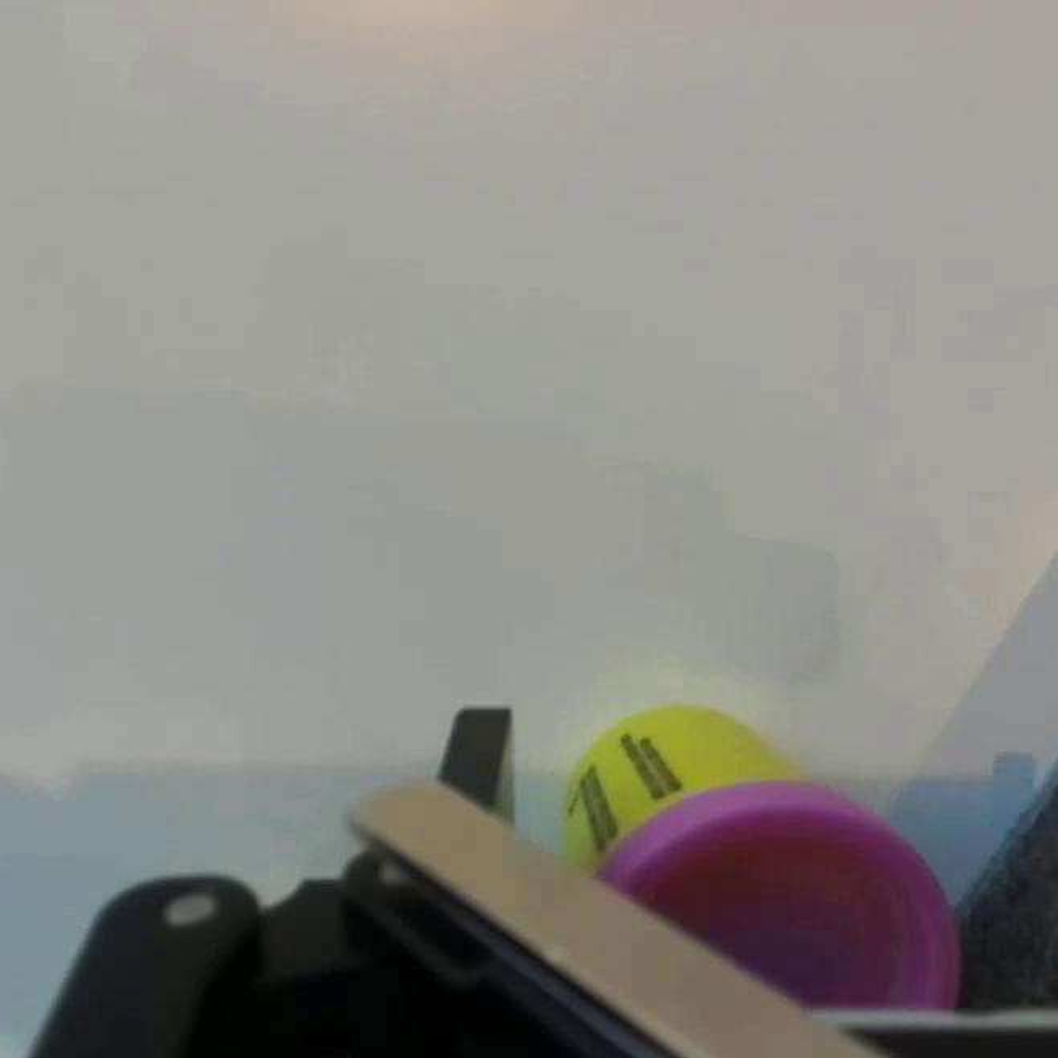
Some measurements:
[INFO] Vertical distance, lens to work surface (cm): 17.8
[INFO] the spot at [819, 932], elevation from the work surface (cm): 4.3
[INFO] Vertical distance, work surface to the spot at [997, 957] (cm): 1.5
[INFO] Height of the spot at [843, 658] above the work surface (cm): 0.0
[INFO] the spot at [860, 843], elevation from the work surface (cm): 4.5
